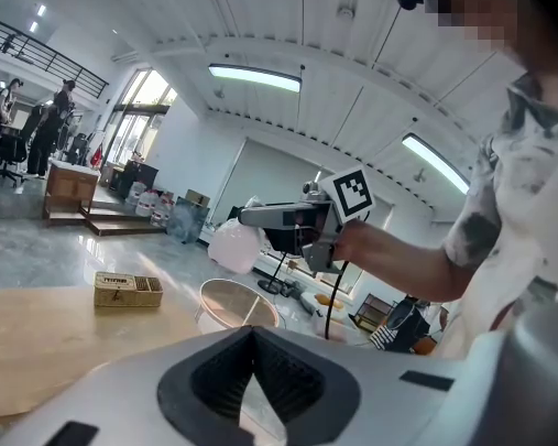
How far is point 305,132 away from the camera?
3396mm

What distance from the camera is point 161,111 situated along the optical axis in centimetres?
415.9

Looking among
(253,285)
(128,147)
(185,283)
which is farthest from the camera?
(128,147)

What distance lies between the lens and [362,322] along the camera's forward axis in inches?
121.26

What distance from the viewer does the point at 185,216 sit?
3.040 m

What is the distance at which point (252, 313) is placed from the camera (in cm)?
140.6

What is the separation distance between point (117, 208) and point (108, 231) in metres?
0.900

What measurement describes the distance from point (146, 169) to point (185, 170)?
92.5cm

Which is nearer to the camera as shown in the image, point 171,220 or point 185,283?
point 185,283

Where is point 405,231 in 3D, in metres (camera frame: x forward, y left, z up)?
(3.613, -3.051, -0.148)

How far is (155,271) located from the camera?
65.58 inches

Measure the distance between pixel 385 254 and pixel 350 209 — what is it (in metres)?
0.109

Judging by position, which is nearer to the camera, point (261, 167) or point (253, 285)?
point (253, 285)

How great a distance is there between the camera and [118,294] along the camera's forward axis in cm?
47.9

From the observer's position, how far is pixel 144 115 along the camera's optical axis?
4.213m

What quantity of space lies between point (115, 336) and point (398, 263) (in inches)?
35.53

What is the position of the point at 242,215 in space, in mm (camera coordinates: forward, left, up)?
(223, 49, 11)

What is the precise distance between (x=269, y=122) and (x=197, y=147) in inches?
71.80

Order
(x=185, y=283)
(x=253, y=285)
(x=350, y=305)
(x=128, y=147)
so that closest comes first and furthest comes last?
(x=185, y=283)
(x=253, y=285)
(x=350, y=305)
(x=128, y=147)

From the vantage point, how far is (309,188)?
10.77 inches

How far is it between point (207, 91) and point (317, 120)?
2341 millimetres

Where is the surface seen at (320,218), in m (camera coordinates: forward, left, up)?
(0.230, -0.058, 0.006)

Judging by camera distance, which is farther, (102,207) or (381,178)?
(381,178)
